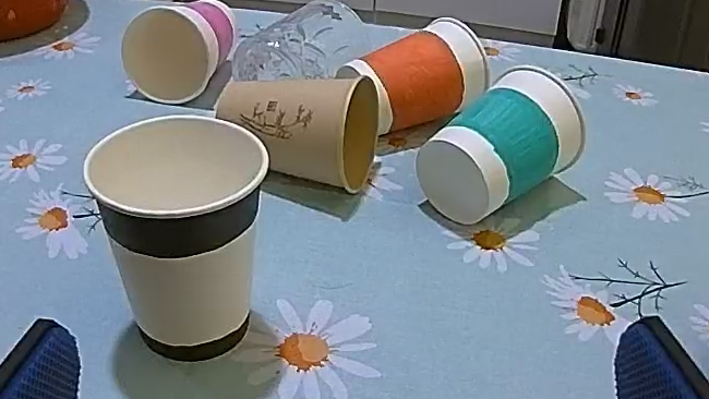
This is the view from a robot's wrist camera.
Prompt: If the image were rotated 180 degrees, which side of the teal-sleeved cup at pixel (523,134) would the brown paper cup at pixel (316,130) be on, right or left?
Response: right

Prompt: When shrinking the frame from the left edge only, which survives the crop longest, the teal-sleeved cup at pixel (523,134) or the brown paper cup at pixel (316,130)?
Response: the teal-sleeved cup

